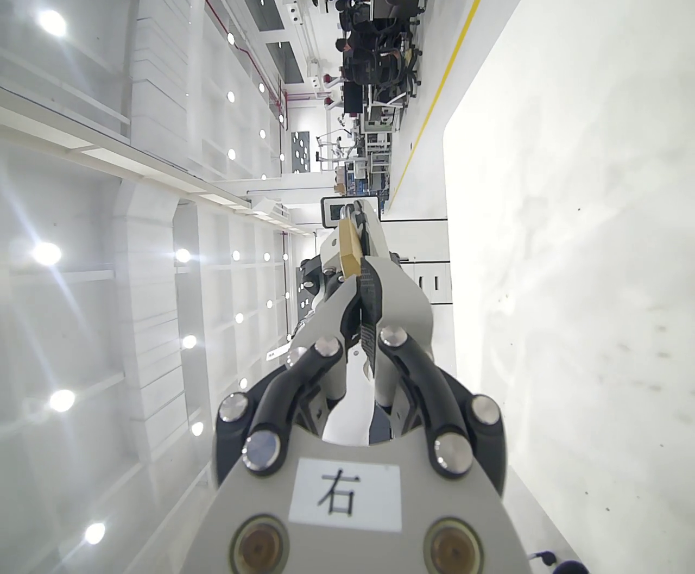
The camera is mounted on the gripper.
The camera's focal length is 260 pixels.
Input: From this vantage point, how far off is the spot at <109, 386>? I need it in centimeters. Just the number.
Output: 290.6
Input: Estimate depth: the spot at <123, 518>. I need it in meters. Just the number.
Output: 2.718
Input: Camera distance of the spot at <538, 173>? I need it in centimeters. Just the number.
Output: 27.5
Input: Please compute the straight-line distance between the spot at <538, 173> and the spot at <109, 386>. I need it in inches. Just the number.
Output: 173.0
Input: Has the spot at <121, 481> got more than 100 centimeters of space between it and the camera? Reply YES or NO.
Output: YES
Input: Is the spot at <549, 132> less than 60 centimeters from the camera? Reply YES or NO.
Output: YES
